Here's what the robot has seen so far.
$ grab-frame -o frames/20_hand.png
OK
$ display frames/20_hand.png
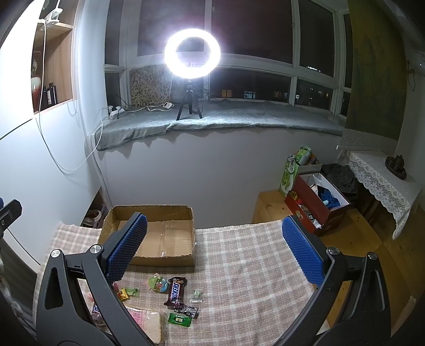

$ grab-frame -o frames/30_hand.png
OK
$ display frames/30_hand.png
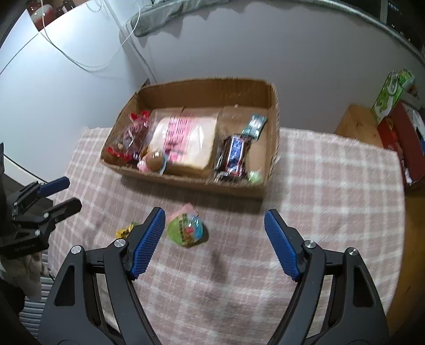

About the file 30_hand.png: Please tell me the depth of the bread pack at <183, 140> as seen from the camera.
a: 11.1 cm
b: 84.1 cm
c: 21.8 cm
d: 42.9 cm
c
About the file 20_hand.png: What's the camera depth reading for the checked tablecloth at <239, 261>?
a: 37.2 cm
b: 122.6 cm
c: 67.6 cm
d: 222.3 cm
a
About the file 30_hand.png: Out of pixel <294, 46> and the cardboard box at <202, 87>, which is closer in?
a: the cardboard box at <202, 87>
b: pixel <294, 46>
a
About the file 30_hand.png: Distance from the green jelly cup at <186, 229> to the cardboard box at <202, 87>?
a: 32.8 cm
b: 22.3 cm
b
